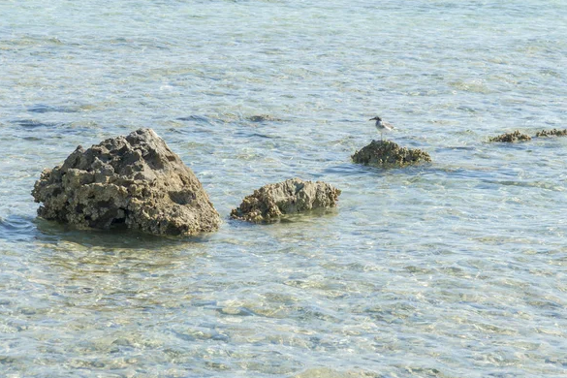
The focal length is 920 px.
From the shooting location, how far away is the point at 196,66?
2198cm

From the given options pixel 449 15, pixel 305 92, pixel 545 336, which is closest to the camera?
pixel 545 336

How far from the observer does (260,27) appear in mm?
27418

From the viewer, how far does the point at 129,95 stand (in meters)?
19.0

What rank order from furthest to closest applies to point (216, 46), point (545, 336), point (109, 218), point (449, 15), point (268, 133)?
point (449, 15), point (216, 46), point (268, 133), point (109, 218), point (545, 336)

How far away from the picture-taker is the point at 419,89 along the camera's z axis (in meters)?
20.5

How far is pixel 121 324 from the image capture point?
8664 mm

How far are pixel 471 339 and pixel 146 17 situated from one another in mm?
21476

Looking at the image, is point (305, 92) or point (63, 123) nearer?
point (63, 123)

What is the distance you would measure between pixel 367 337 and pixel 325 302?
907 mm

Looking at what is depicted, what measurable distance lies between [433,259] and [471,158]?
4988 mm

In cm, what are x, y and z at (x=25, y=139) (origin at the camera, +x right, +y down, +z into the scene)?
(-436, -84, 1560)

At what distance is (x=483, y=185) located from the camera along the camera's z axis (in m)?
14.0

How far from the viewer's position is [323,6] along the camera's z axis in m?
31.9

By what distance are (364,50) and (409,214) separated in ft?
41.5

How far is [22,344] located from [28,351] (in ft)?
0.51

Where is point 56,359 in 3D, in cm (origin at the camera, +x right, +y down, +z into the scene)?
(-196, 147, 796)

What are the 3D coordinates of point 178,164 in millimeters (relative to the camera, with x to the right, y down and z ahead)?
(-1372, -324, 12097)

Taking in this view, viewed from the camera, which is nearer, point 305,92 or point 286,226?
point 286,226

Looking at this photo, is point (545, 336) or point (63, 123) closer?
point (545, 336)

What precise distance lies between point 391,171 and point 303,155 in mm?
1607

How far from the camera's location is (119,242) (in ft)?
36.1

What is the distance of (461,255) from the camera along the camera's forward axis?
10987mm
